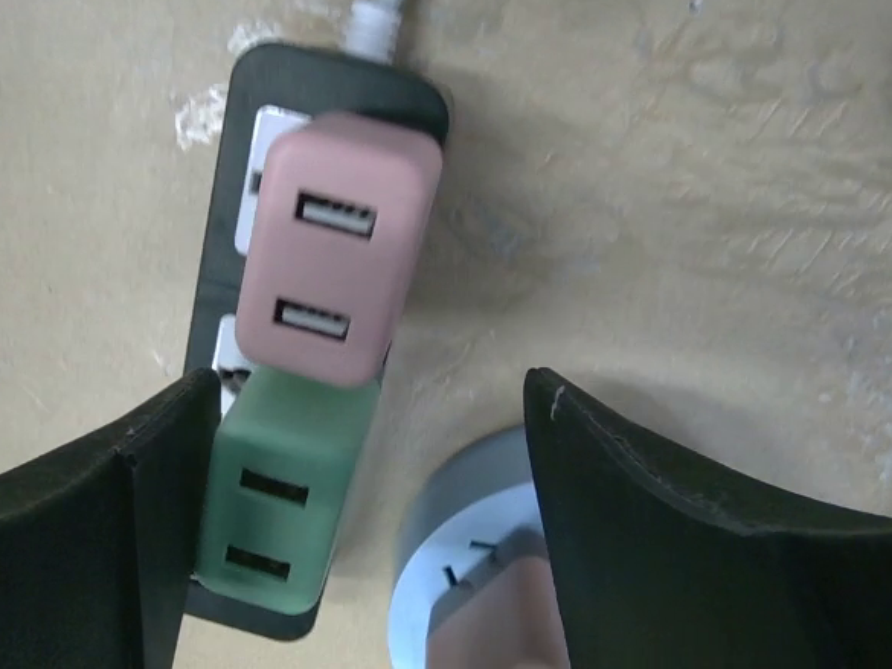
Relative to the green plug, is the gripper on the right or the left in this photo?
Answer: Right.
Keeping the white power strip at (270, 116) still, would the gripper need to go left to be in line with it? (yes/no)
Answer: Yes.
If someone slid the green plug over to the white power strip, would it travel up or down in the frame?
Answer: Up.
